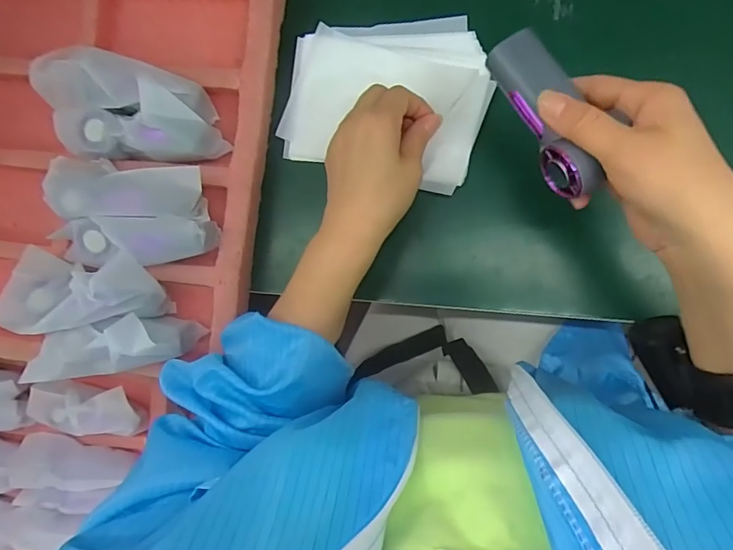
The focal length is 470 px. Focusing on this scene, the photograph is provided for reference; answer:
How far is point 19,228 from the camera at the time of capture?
447 mm

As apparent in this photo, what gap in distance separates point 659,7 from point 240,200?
0.363 metres

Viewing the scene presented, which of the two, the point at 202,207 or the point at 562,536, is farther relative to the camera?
the point at 202,207

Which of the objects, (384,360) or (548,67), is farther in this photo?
(384,360)

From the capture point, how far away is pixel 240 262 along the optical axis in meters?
0.386

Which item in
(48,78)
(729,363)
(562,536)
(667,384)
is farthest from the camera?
(48,78)

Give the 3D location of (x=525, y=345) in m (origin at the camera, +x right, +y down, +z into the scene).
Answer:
(0.161, 0.072, 0.474)

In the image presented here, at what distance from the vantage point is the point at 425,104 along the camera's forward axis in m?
0.360

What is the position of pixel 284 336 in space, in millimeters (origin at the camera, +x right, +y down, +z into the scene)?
(-56, 42, 321)

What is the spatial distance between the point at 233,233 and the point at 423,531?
0.267m

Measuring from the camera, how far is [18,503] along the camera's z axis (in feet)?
1.806

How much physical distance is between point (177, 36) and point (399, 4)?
19.8 centimetres

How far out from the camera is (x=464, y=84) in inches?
14.49

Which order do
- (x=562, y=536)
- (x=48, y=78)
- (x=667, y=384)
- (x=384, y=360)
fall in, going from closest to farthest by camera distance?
(x=562, y=536)
(x=667, y=384)
(x=48, y=78)
(x=384, y=360)

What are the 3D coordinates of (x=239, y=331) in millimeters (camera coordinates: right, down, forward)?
(-90, 41, 332)

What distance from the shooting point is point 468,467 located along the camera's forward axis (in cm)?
23.2

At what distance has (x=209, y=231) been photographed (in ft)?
1.257

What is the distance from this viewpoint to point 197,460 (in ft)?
0.994

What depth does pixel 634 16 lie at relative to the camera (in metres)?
0.369

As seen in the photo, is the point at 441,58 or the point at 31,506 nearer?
the point at 441,58

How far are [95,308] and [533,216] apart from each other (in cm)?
36.3

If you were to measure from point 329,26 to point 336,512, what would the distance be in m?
0.362

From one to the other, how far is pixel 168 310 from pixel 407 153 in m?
0.242
